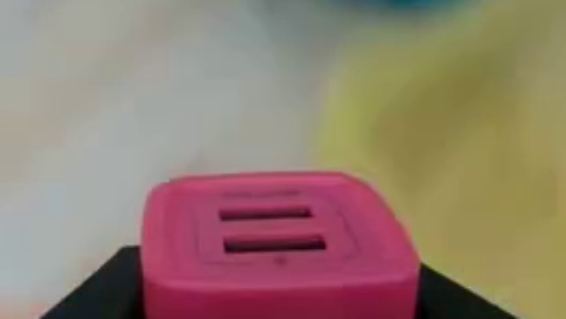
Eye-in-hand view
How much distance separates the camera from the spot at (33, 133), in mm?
Estimated at 280 mm.

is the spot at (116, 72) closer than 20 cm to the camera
no

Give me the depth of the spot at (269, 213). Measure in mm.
The spot at (269, 213) sits about 93 mm away.

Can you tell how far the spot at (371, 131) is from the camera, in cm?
It's roughly 31.8 cm from the lens.

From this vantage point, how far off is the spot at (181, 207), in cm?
Roughly 9.3 cm.

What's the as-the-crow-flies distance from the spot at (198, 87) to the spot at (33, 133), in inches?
roughly 2.9 in

